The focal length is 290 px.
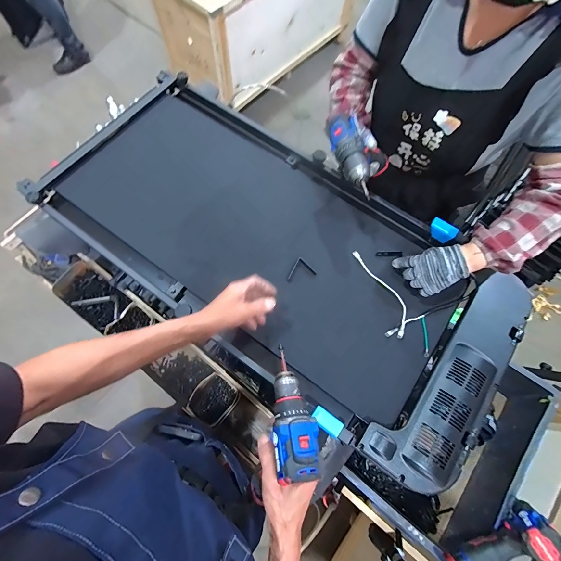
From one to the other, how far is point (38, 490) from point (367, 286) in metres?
0.56

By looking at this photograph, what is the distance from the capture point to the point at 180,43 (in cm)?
167.2

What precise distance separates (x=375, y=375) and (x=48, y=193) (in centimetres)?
81.9

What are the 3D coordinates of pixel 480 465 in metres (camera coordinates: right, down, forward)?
(0.533, 0.492, 0.769)

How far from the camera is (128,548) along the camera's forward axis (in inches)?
8.64

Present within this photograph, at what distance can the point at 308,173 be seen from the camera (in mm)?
733

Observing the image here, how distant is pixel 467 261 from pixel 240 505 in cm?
57.0

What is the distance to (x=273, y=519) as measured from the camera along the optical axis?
367 millimetres

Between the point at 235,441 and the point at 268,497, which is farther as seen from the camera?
the point at 235,441

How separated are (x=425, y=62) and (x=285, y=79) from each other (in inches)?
76.11

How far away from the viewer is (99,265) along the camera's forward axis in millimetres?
857

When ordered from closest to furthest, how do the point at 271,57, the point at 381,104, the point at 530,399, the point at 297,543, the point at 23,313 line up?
the point at 297,543
the point at 381,104
the point at 530,399
the point at 23,313
the point at 271,57

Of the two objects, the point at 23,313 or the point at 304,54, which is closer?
the point at 23,313

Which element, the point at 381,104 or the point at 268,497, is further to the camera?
the point at 381,104

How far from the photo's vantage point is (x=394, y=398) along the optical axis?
0.55m

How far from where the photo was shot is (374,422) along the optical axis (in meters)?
0.51

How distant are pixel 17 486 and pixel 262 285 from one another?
38.5cm

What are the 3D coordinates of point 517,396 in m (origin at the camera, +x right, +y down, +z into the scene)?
(0.647, 0.319, 0.797)

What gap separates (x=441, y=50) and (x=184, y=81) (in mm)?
615

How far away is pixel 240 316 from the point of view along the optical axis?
464mm

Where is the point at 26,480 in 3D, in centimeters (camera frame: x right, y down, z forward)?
(-20.9, 16.5, 23.0)

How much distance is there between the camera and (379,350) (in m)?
0.58

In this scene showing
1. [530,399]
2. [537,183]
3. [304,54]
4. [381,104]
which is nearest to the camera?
[537,183]
